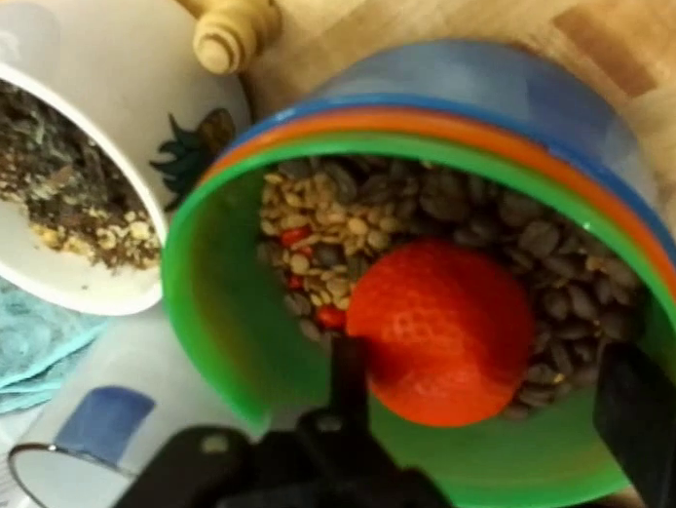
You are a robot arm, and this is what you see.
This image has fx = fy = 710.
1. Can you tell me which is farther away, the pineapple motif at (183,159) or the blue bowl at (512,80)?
The pineapple motif.
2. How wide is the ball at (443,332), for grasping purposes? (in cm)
4.4 cm.
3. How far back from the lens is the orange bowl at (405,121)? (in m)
0.115 m.
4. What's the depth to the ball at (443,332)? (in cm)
15.4 cm.
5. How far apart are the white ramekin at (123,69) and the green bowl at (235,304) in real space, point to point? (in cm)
6.3 cm.
